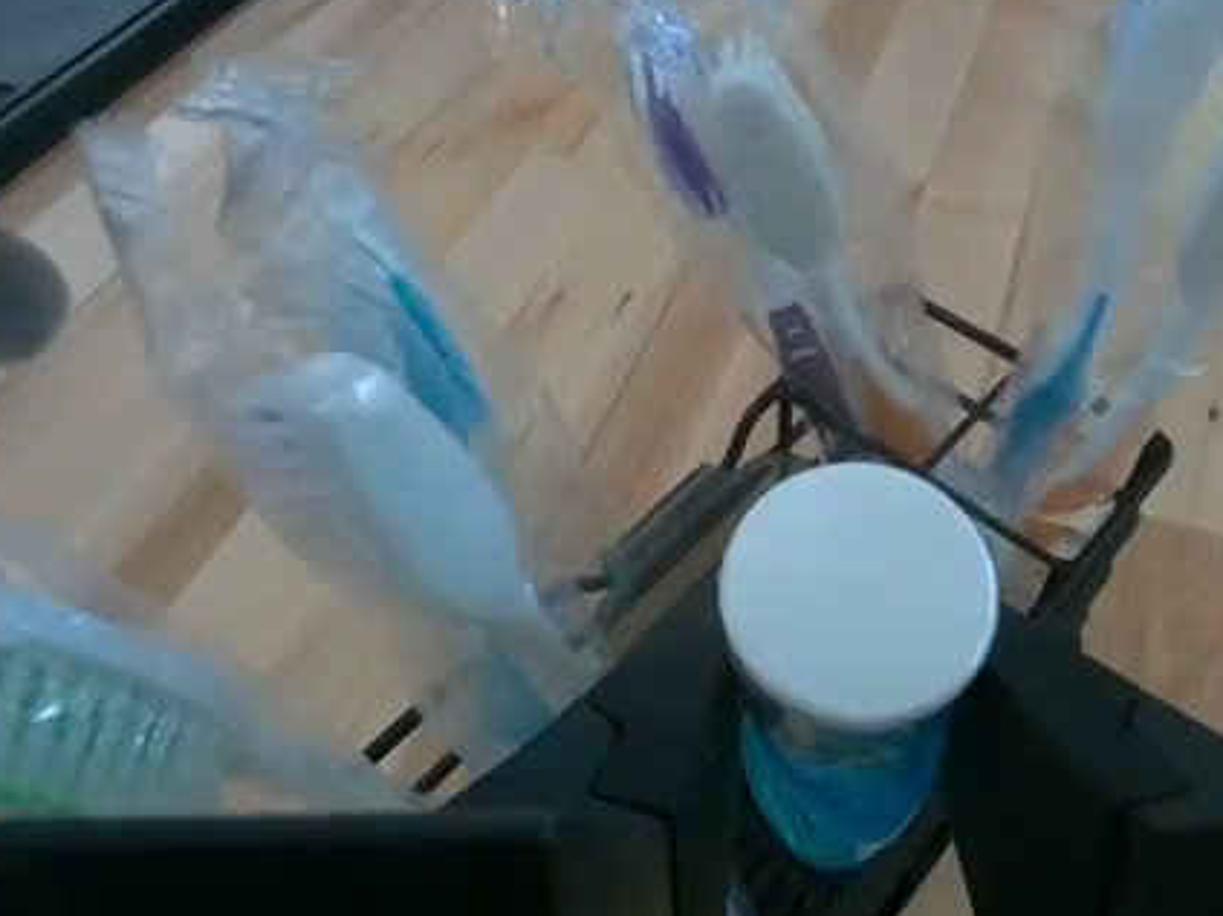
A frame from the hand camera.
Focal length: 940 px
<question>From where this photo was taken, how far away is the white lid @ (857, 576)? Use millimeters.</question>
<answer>83 millimetres</answer>
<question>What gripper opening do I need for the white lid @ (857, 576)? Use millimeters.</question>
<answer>24 millimetres</answer>
